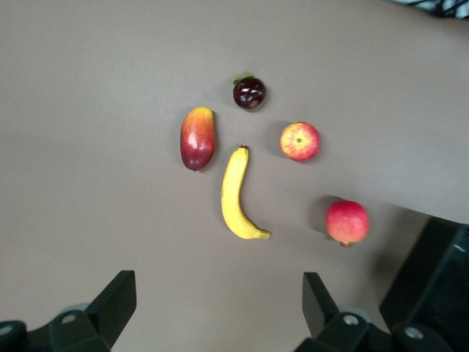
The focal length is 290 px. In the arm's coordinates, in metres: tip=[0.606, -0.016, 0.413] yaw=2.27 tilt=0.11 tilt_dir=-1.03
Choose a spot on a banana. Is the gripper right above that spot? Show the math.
Banana: at (237, 193)
Spot straight below the gripper: (253, 194)
Error right in the picture ≈ -0.031 m
Error up in the picture ≈ 0.007 m
Picture right, in the arm's axes = (cos(yaw), sin(yaw)) = (cos(2.27), sin(2.27)) = (-0.644, 0.765)
Picture up, in the arm's axes = (-sin(yaw), cos(yaw)) = (-0.765, -0.644)
Move = error right × picture right + error up × picture up = -0.031 × (-0.644, 0.765) + 0.007 × (-0.765, -0.644) = (0.015, -0.028) m
Target = tip + move = (0.606, -0.016) + (0.015, -0.028) = (0.621, -0.044) m
Length of the move = √(0.015² + (-0.028)²) = 0.032 m
Lined up (within 0.02 m)? 0.032 ≥ 0.02, so no
